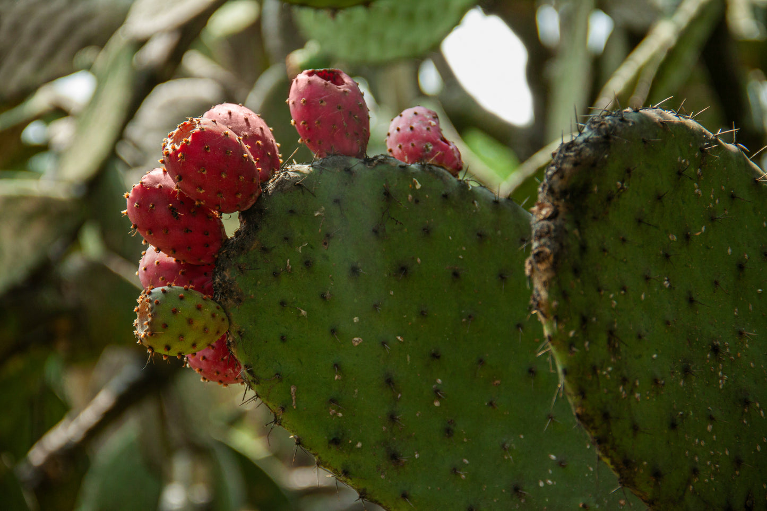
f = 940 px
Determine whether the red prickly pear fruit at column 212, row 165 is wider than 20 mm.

yes

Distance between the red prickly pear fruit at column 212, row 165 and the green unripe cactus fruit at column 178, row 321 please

Estimated: 92 mm.

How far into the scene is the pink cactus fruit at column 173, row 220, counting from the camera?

The pink cactus fruit at column 173, row 220 sits about 564 mm away.

